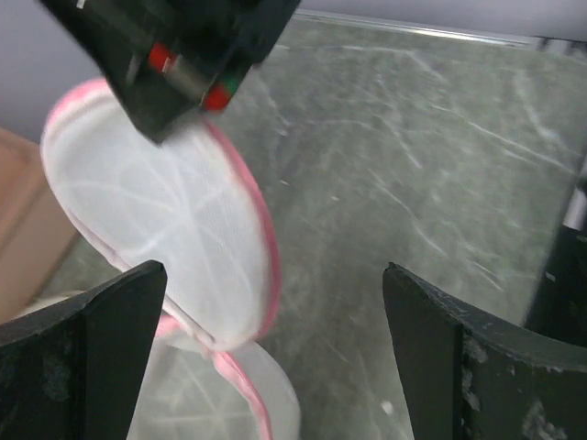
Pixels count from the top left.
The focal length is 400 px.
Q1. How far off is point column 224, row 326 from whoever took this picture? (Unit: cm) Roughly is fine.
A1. 22

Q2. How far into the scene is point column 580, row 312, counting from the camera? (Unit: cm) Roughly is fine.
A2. 33

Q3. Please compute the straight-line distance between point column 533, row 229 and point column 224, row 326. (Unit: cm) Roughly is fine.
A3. 31

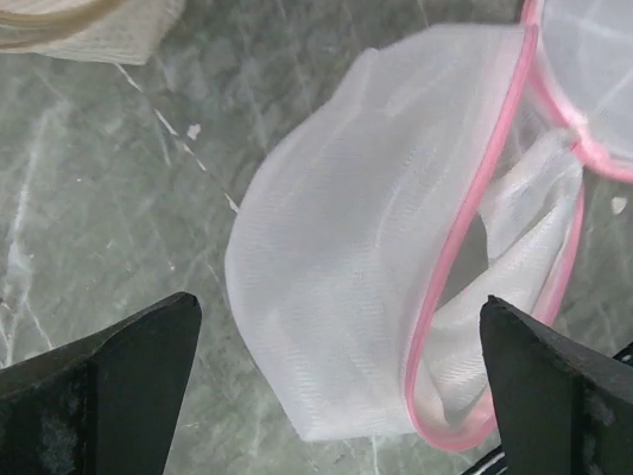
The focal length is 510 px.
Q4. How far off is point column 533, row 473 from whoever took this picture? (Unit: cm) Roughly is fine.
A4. 10

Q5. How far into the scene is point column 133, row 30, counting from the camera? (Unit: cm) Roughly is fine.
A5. 26

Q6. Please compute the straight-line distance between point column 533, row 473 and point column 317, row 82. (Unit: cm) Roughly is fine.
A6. 23

